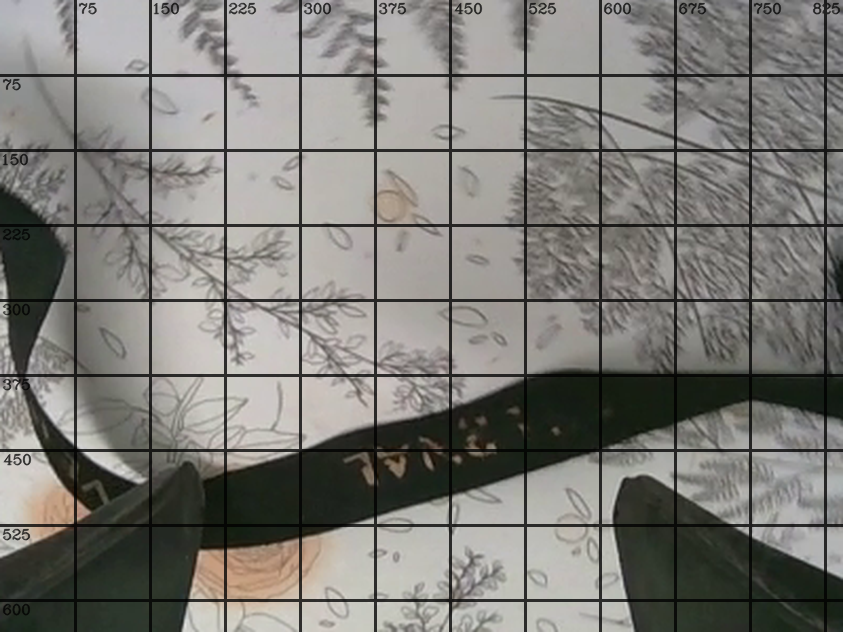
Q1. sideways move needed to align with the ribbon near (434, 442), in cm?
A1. 0.6cm right, approximately.

